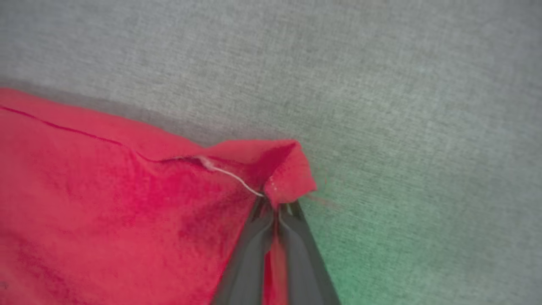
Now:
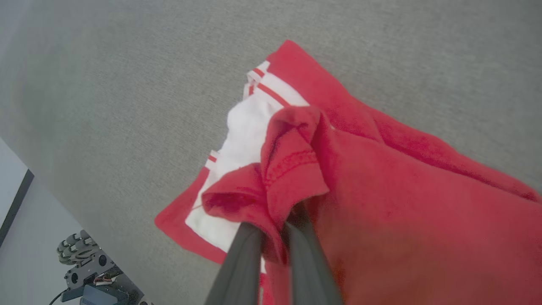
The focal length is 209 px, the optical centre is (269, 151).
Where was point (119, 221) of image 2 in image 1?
out of view
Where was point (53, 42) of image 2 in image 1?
out of view
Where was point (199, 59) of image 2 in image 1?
out of view
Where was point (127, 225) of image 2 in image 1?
out of view
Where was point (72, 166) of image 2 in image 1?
out of view
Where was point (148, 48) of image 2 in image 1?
out of view
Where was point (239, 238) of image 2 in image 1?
on the gripper
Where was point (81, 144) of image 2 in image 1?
out of view
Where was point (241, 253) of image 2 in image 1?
on the gripper
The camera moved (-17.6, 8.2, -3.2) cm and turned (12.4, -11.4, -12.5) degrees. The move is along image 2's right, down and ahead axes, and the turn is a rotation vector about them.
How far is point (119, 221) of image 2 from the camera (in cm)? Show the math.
Match in image 1: out of view, so can't triangulate
Estimated depth ≈ 20.9 cm
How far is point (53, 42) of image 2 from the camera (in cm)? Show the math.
Match in image 1: out of view, so can't triangulate
Estimated depth ≈ 28.7 cm
